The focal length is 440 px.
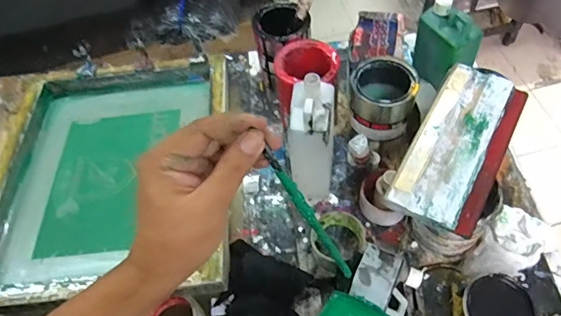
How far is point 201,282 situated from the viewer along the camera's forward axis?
0.634m

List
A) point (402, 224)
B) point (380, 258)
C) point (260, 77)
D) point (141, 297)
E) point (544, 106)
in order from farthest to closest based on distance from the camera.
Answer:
point (544, 106) > point (260, 77) > point (402, 224) > point (380, 258) > point (141, 297)

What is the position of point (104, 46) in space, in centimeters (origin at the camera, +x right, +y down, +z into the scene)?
(-63.7, -40.5, 163.5)

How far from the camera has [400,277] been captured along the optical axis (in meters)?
0.633

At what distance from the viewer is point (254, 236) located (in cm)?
75.7

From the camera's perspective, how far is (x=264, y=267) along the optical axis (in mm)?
677

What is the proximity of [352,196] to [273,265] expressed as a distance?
0.619 feet

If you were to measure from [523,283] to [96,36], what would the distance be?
157.7 cm

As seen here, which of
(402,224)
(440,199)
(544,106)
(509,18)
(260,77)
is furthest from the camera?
(509,18)

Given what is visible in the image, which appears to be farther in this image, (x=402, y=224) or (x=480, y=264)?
(x=402, y=224)

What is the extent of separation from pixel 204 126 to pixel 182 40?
1.355 metres

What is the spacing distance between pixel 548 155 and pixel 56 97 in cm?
176.0

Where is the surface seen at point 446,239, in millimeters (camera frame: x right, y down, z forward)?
(247, 121, 644)

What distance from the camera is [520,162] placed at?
5.643ft

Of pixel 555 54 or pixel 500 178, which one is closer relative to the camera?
pixel 500 178

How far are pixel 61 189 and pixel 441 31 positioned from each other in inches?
27.34

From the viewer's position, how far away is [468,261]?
668mm

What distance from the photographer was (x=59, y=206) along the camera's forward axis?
30.49 inches

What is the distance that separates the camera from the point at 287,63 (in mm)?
760

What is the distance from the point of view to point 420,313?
25.20 inches

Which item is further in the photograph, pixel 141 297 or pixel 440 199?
pixel 440 199

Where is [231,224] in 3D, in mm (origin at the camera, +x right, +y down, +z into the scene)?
(-84, 115, 763)

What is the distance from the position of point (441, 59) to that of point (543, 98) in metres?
1.555
